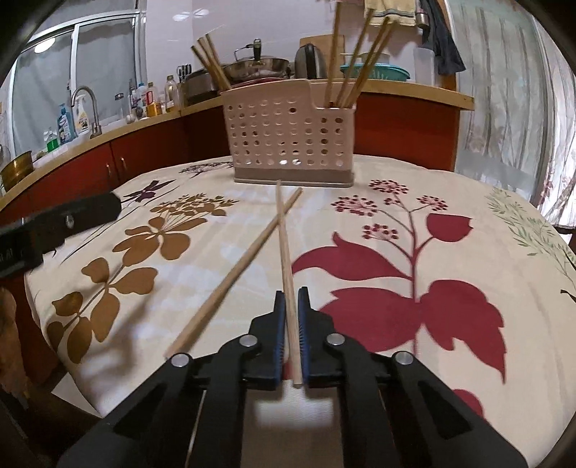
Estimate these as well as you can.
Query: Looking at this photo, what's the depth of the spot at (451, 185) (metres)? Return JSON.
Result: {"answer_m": 0.285}
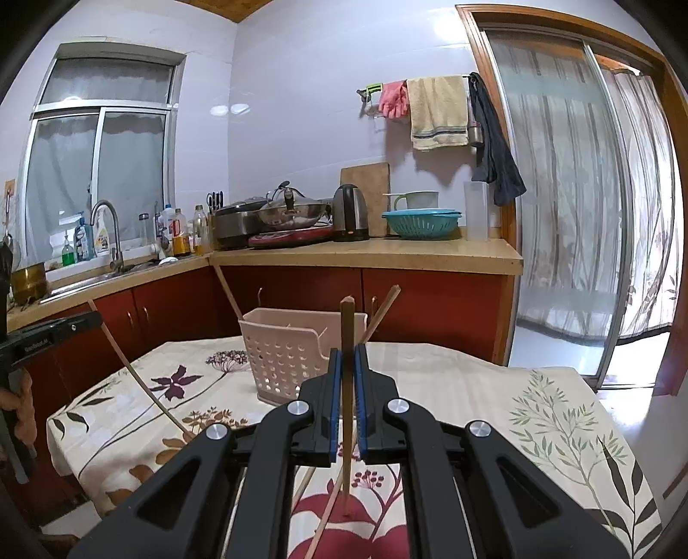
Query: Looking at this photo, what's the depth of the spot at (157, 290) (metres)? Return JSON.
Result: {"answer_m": 0.824}
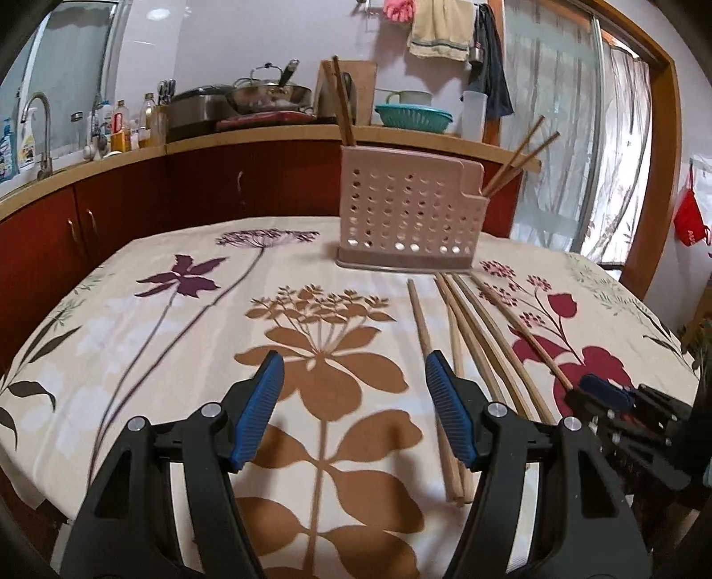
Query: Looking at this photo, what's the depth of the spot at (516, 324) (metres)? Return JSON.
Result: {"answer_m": 0.255}
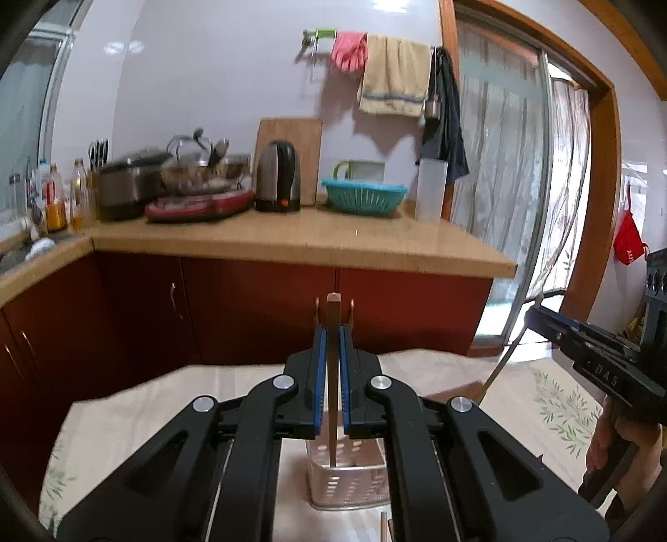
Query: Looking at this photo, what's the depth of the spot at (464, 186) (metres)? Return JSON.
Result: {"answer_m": 1.162}
